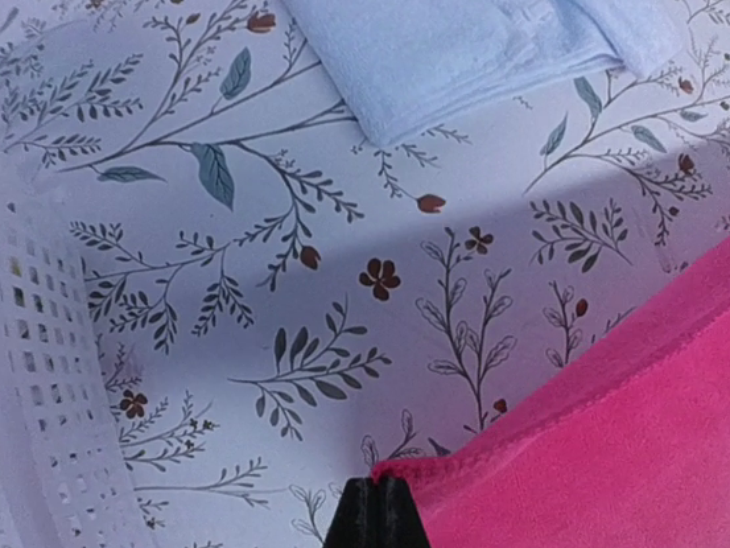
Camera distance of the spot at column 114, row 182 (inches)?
Approx. 7.9 in
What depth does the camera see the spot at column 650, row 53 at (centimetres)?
Approx. 17.2 cm
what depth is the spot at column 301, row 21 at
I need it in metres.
Approx. 0.193 m
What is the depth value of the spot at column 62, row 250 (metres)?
Approx. 0.165 m
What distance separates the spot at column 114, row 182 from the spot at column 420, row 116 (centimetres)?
Approx. 15.2 cm
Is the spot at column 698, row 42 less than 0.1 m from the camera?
No
